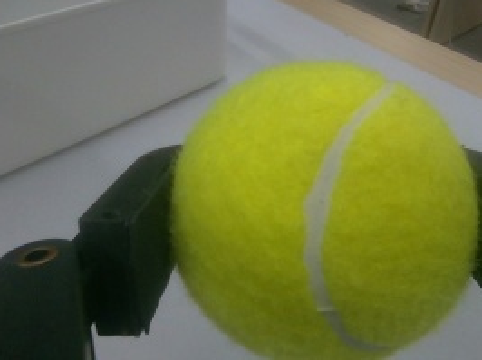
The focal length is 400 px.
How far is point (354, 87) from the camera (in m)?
0.073
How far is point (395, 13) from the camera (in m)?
1.986
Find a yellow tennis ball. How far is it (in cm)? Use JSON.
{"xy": [325, 227], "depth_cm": 6.4}
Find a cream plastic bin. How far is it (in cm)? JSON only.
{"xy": [49, 46], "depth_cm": 22.3}
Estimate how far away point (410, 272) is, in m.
0.068
